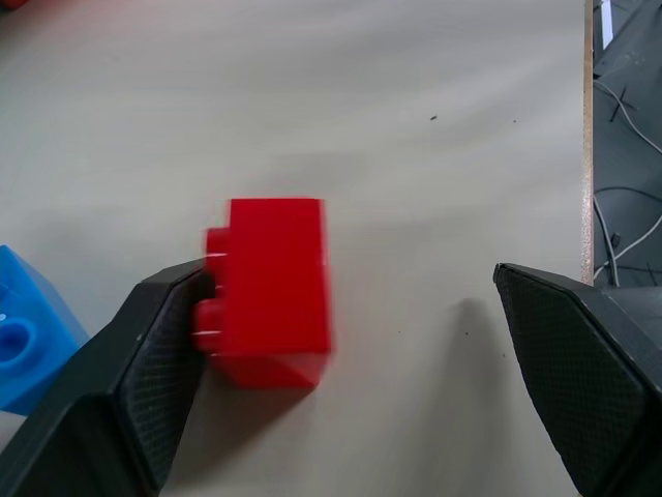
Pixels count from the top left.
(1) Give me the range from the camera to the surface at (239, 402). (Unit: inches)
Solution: 3.8 inches
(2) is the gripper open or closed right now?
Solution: it's open
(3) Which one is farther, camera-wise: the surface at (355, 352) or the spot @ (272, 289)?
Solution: The surface at (355, 352)
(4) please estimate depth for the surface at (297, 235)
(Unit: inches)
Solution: 3.3 inches
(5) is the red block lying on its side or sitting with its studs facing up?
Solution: it's lying on its side, with its studs facing left.
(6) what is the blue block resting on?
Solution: it's resting on the pale tabletop.
